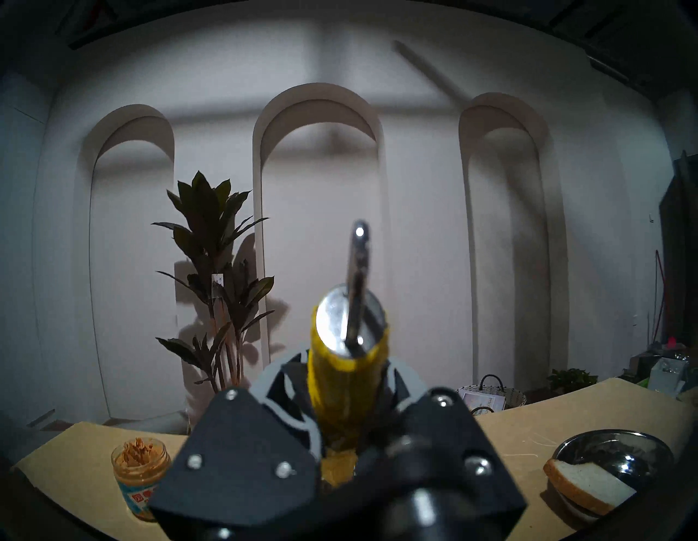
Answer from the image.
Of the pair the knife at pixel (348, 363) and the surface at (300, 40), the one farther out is the surface at (300, 40).
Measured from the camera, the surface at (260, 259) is 5.2 ft away.
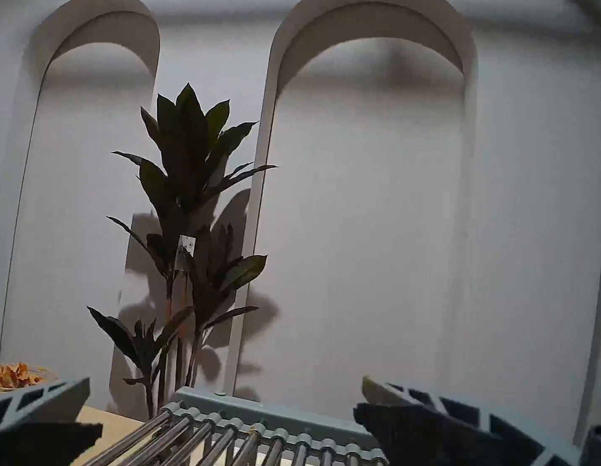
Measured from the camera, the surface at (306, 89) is 6.0 ft away.
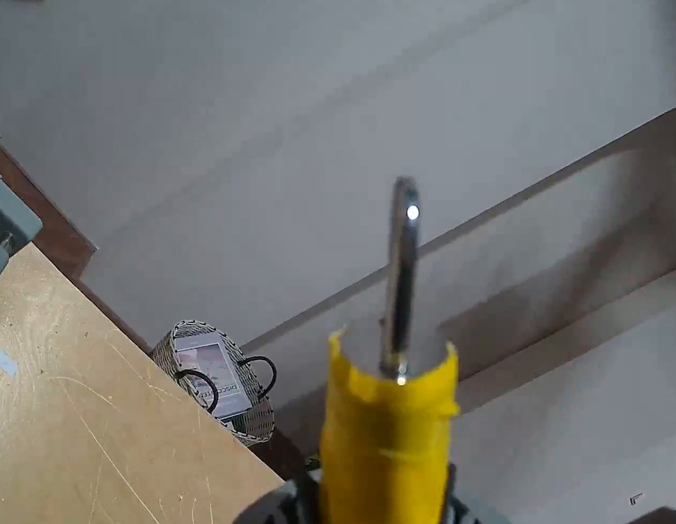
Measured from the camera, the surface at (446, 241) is 6.1 ft away.
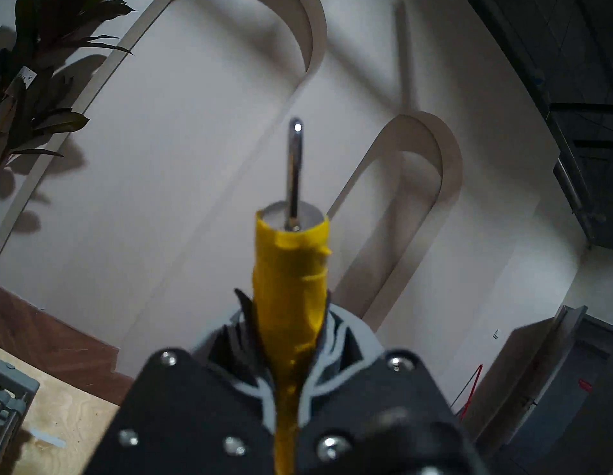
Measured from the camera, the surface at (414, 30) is 5.4 ft away.
